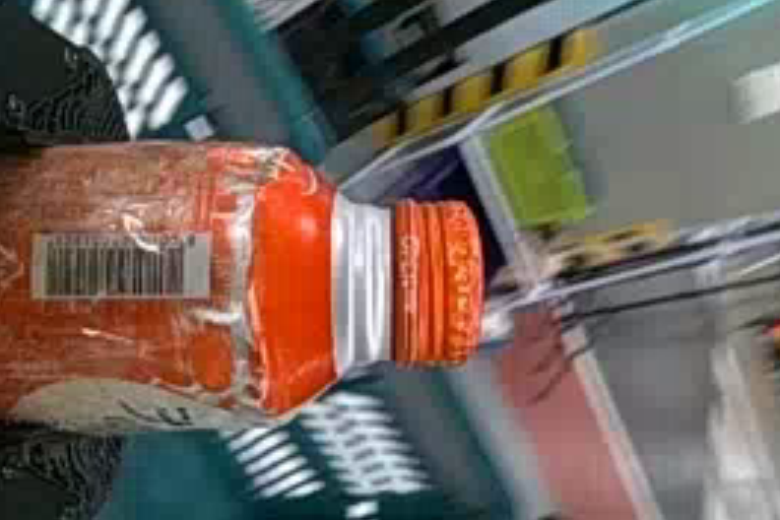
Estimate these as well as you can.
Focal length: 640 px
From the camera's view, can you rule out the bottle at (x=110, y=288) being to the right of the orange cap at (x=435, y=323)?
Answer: yes
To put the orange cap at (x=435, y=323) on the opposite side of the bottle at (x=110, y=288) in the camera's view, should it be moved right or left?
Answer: left
